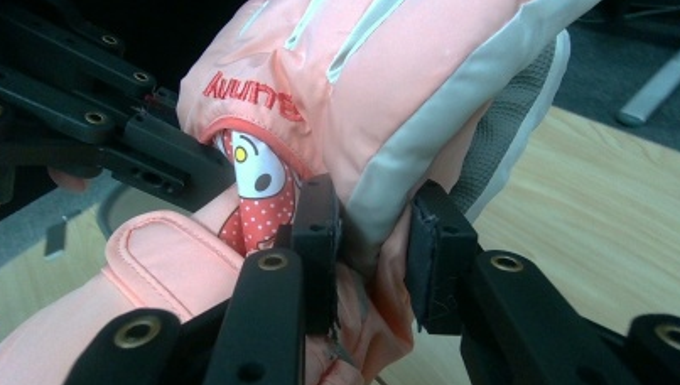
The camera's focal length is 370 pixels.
**Question:** What depth would a depth sensor at the camera report for the spot at 655,34?
**Answer:** 56.1 inches

**Question:** So is the table @ 582,215 further from the camera than 10 inches, would you say?
**Answer:** yep

**Question:** The spot at 247,83 or the spot at 210,203, which one's closer?
**Answer:** the spot at 247,83

